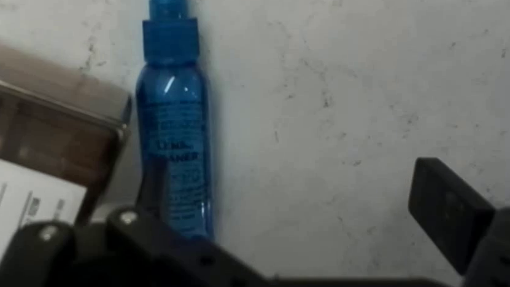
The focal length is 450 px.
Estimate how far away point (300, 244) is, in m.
0.239
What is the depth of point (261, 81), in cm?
21.2
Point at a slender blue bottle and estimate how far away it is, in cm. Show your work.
Location: (172, 94)
Opposite edges: (137, 102), (207, 99)
Size in pixels = √((207 − 137)² + (102 − 99)²) = 70 px
Physical size ≈ 3.0 cm
Distance from the camera = focal length × physical size ÷ size in pixels = 450 × 3.0 ÷ 70 = 19.3 cm
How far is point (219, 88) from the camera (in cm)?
21.1
